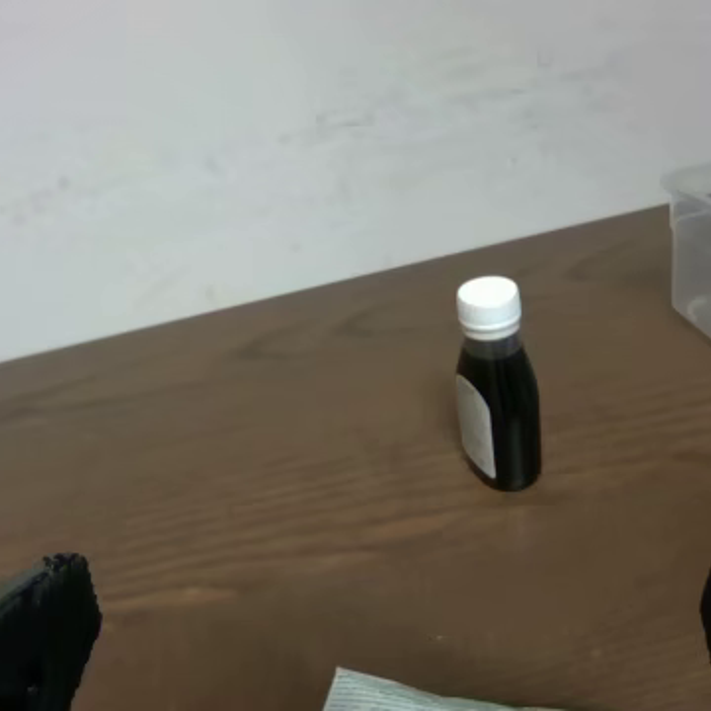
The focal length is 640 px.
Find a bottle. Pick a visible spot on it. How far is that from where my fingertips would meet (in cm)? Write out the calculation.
Where the fingertips would meet: pixel (377, 583), depth ≈ 9.5 cm
Bottle: pixel (500, 417), depth ≈ 31.9 cm
Forward = object depth - fingertip depth = 31.9 - 9.5 = 22.4 cm
Right of the fingertips ≈ 5.9 cm
Down from the fingertips ≈ -0.3 cm
Straight-line distance = sqrt(forward^2 + right^2 + down^2) = sqrt(22.4^2 + 5.9^2 + (-0.3)^2) = 23.2 cm
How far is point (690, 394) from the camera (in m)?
0.390
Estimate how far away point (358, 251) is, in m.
0.613
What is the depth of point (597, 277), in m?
0.542
